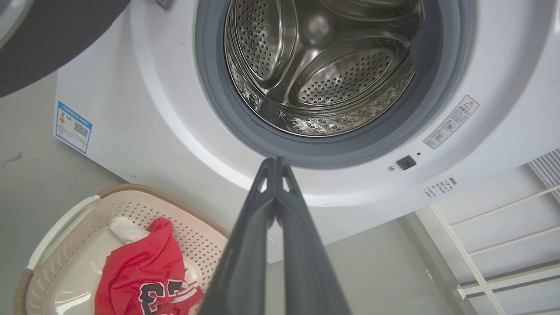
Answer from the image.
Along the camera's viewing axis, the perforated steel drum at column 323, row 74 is 68.2 cm out.
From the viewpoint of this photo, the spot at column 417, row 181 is 34.7 cm away.
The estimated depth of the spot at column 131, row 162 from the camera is 43.0 cm.
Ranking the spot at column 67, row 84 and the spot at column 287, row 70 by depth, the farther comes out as the spot at column 287, row 70.
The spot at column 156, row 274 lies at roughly 37.3 cm from the camera.
